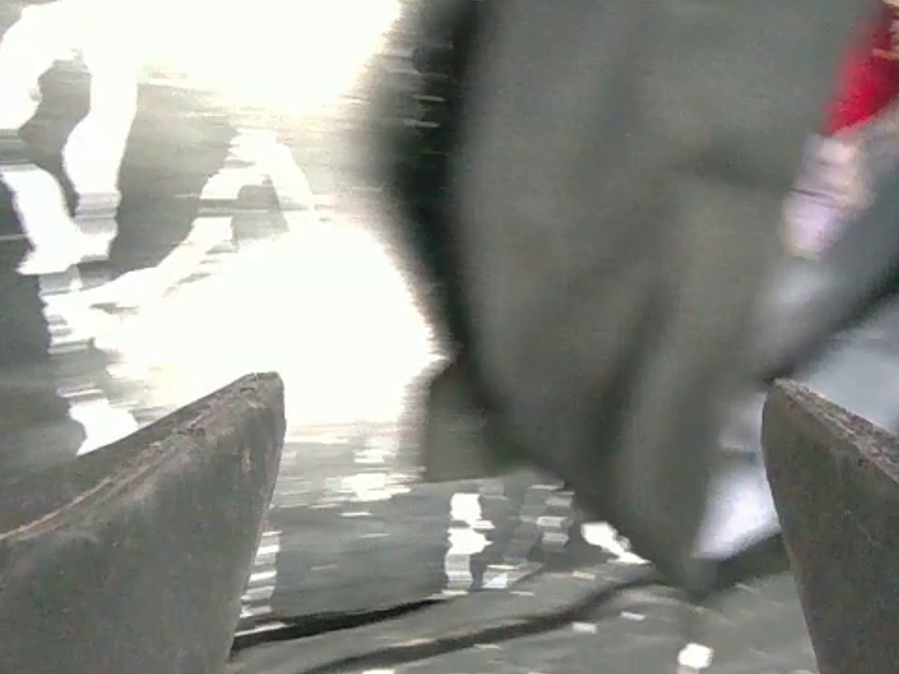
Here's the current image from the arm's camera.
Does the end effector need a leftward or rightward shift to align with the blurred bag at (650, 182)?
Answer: right
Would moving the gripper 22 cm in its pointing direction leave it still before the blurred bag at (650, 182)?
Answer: no
